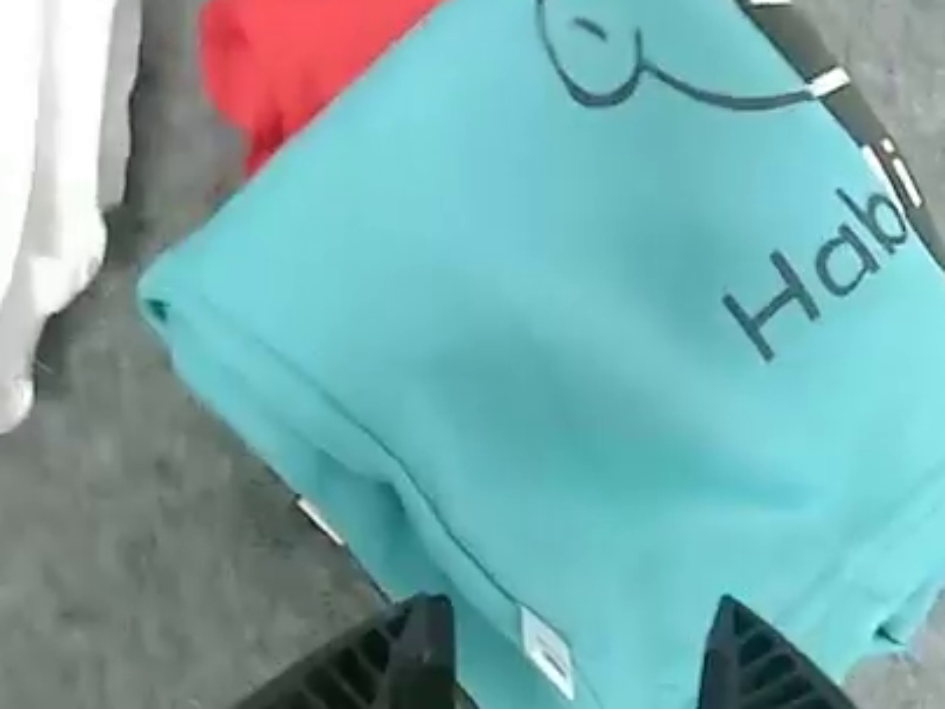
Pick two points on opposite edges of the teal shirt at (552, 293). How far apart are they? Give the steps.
Real size ≈ 15.8 cm
Endpoints: (363, 80), (871, 652)
Size in pixels = √((871 - 363)² + (652 - 80)²) = 765 px
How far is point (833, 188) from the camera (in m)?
0.23
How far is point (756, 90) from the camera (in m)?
0.22
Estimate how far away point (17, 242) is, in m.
0.20
